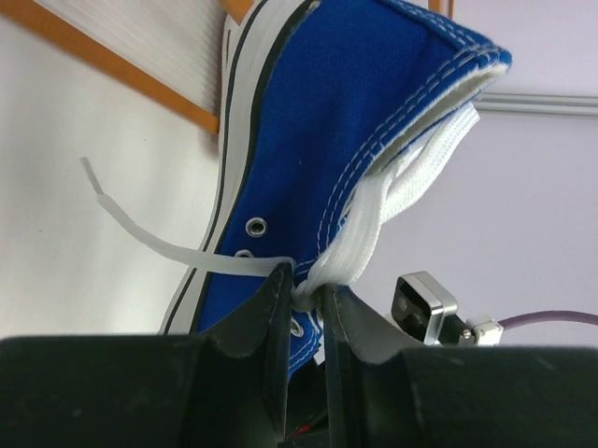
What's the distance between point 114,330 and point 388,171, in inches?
My estimate is 15.7 in.

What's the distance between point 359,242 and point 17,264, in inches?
My estimate is 12.5 in.

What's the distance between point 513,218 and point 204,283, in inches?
My estimate is 27.8 in.

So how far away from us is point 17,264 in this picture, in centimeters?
Around 30.1 cm.

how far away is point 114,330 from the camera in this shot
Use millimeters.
408 mm.

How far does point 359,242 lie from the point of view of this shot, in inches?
Its depth is about 4.7 in.

